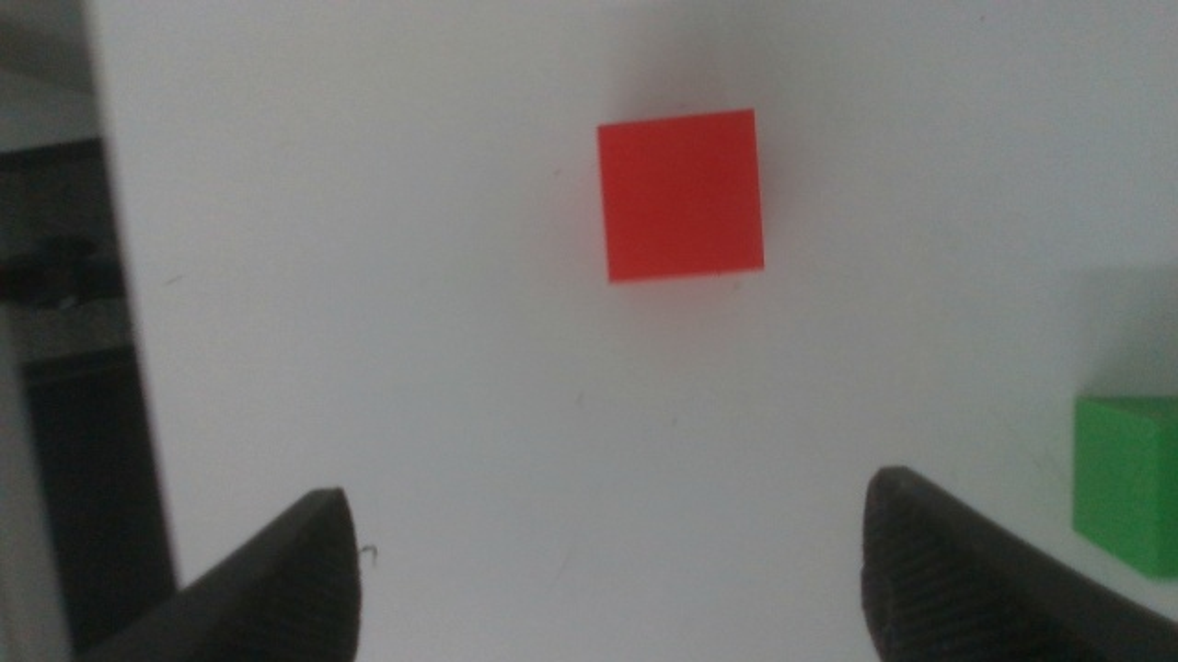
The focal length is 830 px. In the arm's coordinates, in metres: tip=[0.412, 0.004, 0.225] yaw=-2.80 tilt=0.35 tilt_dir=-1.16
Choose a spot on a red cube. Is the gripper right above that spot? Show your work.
Red cube: pixel (681, 182)
Spot straight below the gripper: (618, 405)
Gap right in the picture ≈ 0.020 m
Gap up in the picture ≈ 0.072 m
Picture right, in the arm's axes = (cos(yaw), sin(yaw)) = (cos(-2.80), sin(-2.80)) = (-0.942, -0.335)
Picture up, in the arm's axes = (-sin(yaw), cos(yaw)) = (0.335, -0.942)
Move = gap right · picture right + gap up · picture up = 0.020 · (-0.942, -0.335) + 0.072 · (0.335, -0.942) = (0.005, -0.075) m
Target = tip + move = (0.412, 0.004) + (0.005, -0.075) = (0.417, -0.071) m
Length of the move = √(0.005² + (-0.075)²) = 0.075 m
Lined up (within 0.02 m)? 0.075 ≥ 0.02, so no
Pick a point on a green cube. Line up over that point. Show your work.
Green cube: pixel (1127, 425)
Spot straight below the gripper: (618, 405)
Gap right in the picture ≈ 0.166 m
Gap up in the picture ≈ -0.008 m
Picture right, in the arm's axes = (cos(yaw), sin(yaw)) = (cos(-2.80), sin(-2.80)) = (-0.942, -0.335)
Picture up, in the arm's axes = (-sin(yaw), cos(yaw)) = (0.335, -0.942)
Move = gap right · picture right + gap up · picture up = 0.166 · (-0.942, -0.335) + (-0.008) · (0.335, -0.942) = (-0.159, -0.048) m
Target = tip + move = (0.412, 0.004) + (-0.159, -0.048) = (0.253, -0.044) m
Length of the move = √((-0.159)² + (-0.048)²) = 0.166 m
Lined up before the move (within 0.02 m)? 0.166 ≥ 0.02, so no
